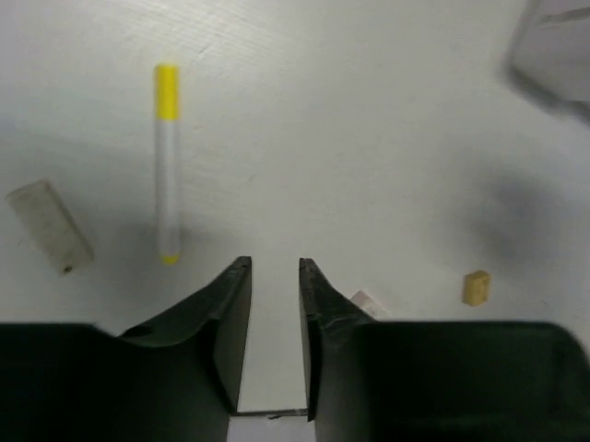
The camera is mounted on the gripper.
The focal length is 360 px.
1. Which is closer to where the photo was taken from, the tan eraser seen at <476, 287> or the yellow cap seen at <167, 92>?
yellow cap
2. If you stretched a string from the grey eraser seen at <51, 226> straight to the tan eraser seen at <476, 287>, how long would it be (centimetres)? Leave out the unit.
37
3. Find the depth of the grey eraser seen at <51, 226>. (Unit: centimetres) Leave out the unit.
20
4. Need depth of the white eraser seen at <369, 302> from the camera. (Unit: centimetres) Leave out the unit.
33
